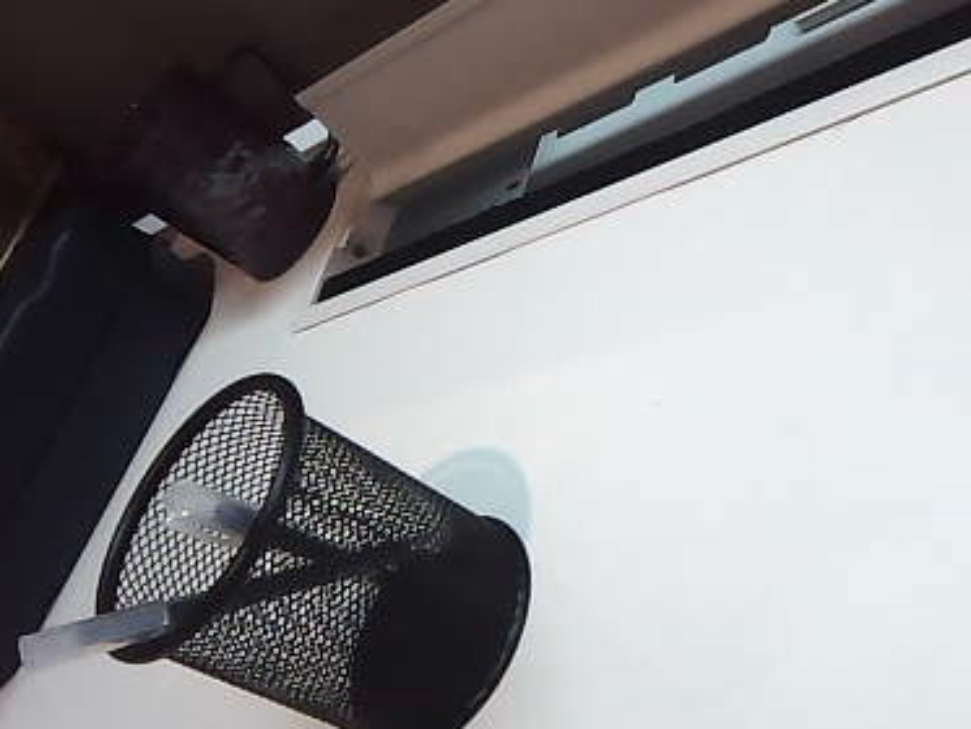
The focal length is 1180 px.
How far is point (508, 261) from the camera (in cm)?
49.7
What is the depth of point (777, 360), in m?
0.357
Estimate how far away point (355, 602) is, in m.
0.343
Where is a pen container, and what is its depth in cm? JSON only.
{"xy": [334, 587], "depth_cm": 33.7}
